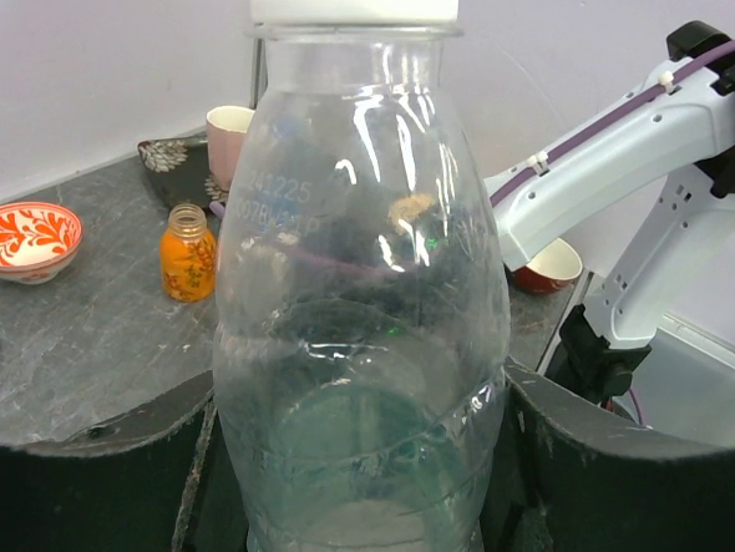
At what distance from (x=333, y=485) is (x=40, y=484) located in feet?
0.137

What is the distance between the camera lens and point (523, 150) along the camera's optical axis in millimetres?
800

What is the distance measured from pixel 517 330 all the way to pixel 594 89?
14.52 inches

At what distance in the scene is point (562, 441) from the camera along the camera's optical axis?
0.072 m

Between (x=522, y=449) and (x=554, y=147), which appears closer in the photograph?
(x=522, y=449)

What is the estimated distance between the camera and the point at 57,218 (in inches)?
23.45

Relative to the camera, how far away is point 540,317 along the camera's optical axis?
0.728 m

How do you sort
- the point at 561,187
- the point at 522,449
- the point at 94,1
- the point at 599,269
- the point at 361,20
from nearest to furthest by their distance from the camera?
the point at 361,20 < the point at 522,449 < the point at 561,187 < the point at 94,1 < the point at 599,269

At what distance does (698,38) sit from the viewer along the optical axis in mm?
328

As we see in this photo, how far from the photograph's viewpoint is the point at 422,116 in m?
0.076

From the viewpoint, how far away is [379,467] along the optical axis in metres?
0.075

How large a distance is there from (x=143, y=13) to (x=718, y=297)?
3.214 ft

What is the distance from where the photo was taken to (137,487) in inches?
2.48

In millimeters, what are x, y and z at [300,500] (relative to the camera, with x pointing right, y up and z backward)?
(-11, -36, -78)

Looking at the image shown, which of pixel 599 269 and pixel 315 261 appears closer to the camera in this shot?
pixel 315 261

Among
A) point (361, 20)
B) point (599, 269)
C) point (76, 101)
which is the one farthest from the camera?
point (599, 269)

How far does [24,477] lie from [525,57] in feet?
2.667

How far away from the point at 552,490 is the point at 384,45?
0.238 ft

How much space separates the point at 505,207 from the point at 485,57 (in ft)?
1.652

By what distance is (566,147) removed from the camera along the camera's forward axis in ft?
1.153

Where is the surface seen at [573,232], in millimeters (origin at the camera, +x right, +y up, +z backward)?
(354, 75, -829)

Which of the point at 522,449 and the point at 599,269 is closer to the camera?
the point at 522,449

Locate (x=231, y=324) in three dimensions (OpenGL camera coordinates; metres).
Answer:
(-0.023, -0.008, -0.082)
